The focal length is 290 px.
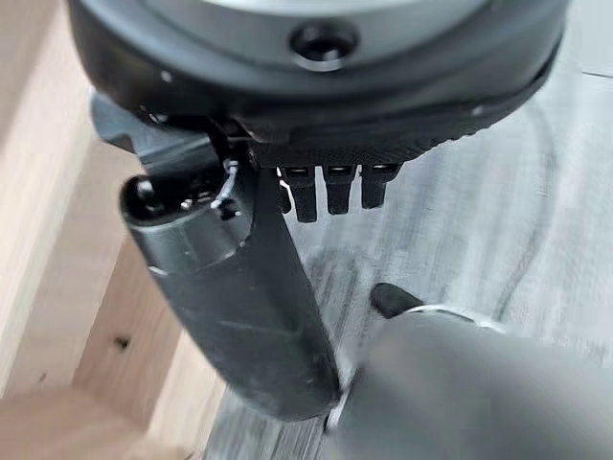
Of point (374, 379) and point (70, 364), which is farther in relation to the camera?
point (70, 364)

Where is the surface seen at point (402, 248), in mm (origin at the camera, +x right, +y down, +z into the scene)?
(191, 14, 567)

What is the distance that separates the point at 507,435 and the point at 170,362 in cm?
62.5

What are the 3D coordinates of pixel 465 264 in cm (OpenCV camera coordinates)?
(29.7, 4.3, 53.5)

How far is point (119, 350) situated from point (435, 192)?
0.724 metres

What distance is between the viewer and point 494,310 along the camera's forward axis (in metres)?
0.521

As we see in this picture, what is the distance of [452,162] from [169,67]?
0.622m

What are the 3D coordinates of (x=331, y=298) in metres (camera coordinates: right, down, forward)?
(0.055, 0.116, 0.588)

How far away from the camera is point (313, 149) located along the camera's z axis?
0.202 feet

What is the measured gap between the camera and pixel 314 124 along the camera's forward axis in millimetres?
51

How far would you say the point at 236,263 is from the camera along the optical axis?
63 mm

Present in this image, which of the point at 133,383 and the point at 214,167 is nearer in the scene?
the point at 214,167

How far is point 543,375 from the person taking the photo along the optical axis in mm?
91

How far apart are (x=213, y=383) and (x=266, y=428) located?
0.473 ft

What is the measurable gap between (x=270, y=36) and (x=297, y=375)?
0.081 metres

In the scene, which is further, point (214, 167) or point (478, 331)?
point (478, 331)

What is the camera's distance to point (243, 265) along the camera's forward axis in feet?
0.209

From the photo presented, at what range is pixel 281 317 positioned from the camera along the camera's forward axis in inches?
2.89

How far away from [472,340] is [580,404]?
3.2 centimetres

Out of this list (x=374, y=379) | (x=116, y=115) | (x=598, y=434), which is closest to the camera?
(x=116, y=115)

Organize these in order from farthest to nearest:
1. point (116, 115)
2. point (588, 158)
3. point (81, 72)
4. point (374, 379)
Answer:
point (588, 158) → point (81, 72) → point (374, 379) → point (116, 115)

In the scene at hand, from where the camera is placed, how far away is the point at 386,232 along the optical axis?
22.80 inches

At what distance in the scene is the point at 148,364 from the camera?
0.591 m
